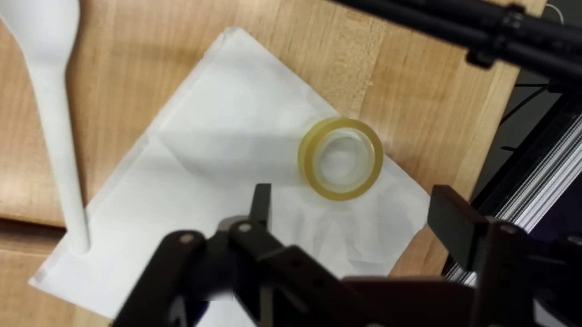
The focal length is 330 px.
### Before I do anything, I need to know how wide the yellowish tape roll is.
Around 0.047 metres, I'd say.

### How much distance separates the camera from the white spoon?
Maybe 0.144 metres.

